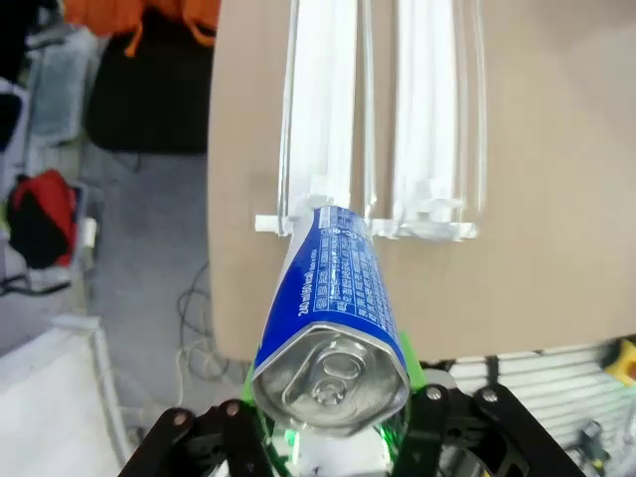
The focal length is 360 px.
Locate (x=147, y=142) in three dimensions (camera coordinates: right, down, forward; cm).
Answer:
(-48.3, -30.9, 86.1)

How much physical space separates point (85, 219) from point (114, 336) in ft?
1.774

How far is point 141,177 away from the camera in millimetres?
1281

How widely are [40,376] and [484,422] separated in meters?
1.490

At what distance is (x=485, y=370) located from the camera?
0.578 m

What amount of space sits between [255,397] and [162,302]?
1418 mm

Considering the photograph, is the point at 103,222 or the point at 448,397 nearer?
the point at 448,397

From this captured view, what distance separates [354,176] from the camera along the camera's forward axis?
381 millimetres

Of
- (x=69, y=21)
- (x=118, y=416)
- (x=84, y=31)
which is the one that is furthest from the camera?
(x=118, y=416)

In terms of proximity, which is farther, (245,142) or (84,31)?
(84,31)

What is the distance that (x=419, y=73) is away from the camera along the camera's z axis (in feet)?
1.170

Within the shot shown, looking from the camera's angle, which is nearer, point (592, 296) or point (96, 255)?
point (592, 296)

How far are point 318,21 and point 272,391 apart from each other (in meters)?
0.388

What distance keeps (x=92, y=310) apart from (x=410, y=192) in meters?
1.532

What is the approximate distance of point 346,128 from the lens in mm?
366

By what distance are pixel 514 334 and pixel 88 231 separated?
4.633 ft

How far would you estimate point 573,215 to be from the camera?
1.287 feet

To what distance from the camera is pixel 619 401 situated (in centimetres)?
59.7

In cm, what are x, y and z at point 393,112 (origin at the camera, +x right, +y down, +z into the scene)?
(7.4, -15.8, 36.8)

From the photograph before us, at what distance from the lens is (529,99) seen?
36.5cm

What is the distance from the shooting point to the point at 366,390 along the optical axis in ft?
0.351

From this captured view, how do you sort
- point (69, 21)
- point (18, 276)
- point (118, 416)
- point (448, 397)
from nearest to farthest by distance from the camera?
point (448, 397), point (69, 21), point (18, 276), point (118, 416)

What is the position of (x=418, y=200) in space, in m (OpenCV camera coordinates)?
(0.103, -0.062, 0.383)
